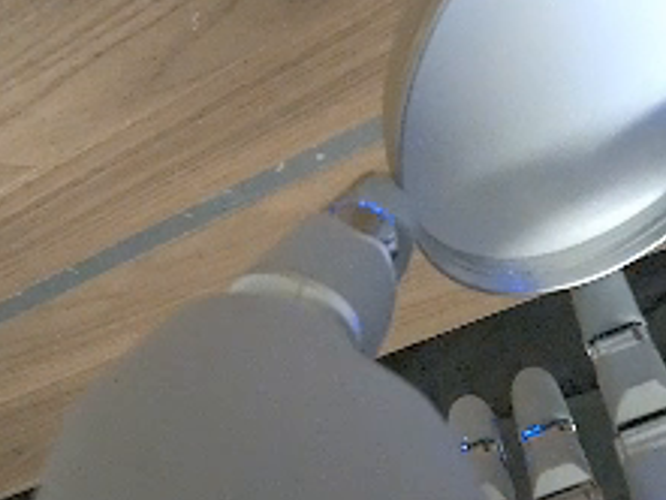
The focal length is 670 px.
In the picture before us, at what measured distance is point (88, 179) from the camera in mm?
399

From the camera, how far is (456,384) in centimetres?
67.7

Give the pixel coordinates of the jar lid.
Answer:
(598,64)

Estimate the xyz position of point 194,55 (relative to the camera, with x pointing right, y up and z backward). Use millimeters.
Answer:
(-62, 79, -344)

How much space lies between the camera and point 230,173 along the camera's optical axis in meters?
0.411

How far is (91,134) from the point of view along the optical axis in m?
0.373

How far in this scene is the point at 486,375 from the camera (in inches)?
26.38

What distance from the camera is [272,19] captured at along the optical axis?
33.4 centimetres

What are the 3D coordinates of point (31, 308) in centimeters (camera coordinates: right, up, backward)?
(-20.6, -4.2, -49.1)

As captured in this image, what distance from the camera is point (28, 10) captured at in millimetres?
315

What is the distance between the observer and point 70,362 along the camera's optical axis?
0.559m

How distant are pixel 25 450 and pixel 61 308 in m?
0.265
